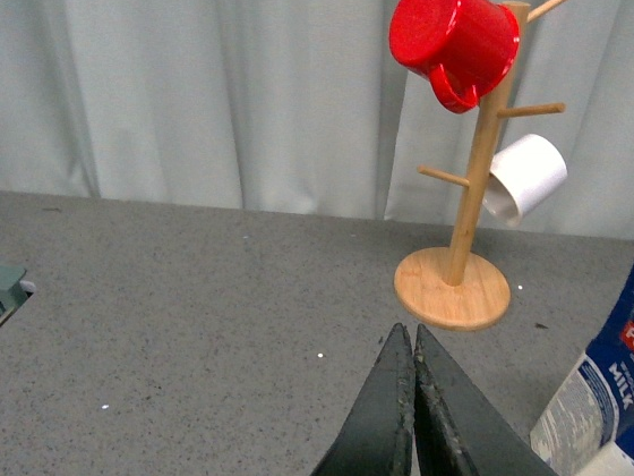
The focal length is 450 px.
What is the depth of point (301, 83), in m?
0.528
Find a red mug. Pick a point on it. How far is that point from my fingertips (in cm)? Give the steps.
Where the fingertips would meet: at (407, 339), depth ~ 10.2 cm
Red mug: at (454, 37), depth ~ 29.8 cm
Forward = object depth - fingertip depth = 29.8 - 10.2 = 19.6 cm
Right of the fingertips ~ 5.1 cm
Down from the fingertips ~ -16.4 cm
Straight-line distance = sqrt(forward**2 + right**2 + down**2) = sqrt(19.6**2 + 5.1**2 + (-16.4)**2) = 26.1 cm
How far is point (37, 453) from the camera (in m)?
0.337
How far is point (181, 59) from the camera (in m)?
0.515
